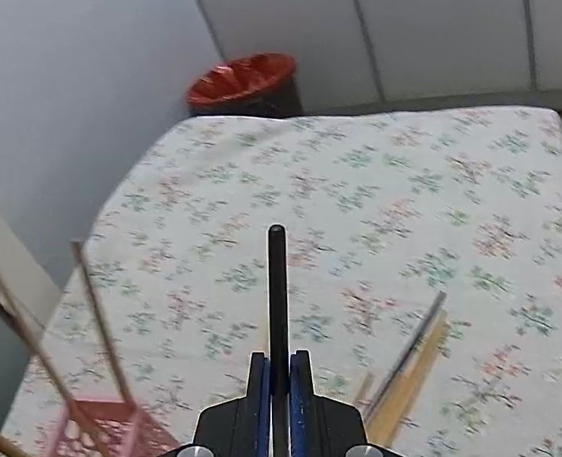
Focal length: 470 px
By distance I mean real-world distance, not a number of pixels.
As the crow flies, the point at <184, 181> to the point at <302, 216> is 0.214 m.
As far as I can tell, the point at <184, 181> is 0.668 m from the camera.
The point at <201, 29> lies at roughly 1.132 m from the camera.
